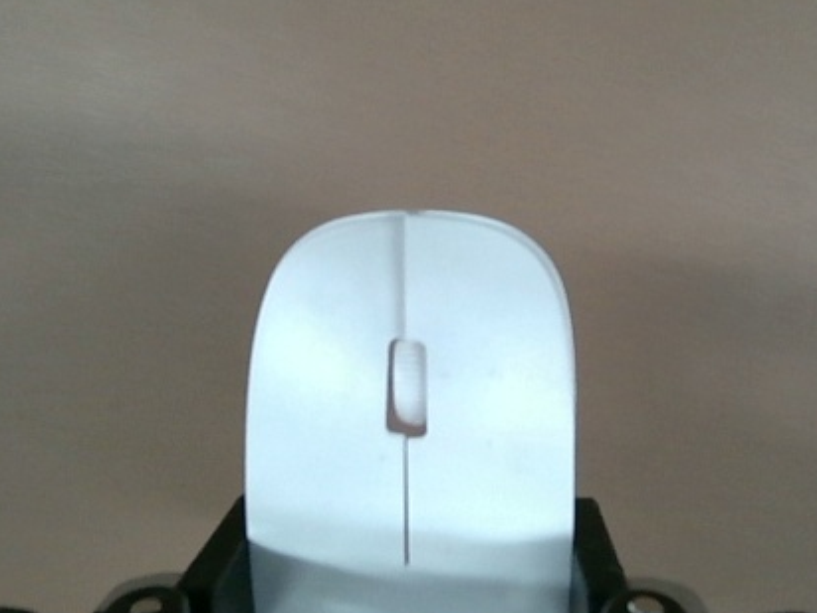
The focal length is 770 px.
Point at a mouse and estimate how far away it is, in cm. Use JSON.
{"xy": [411, 389], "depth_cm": 12.7}
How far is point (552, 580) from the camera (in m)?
0.132
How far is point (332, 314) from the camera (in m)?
0.129
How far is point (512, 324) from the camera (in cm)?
12.6
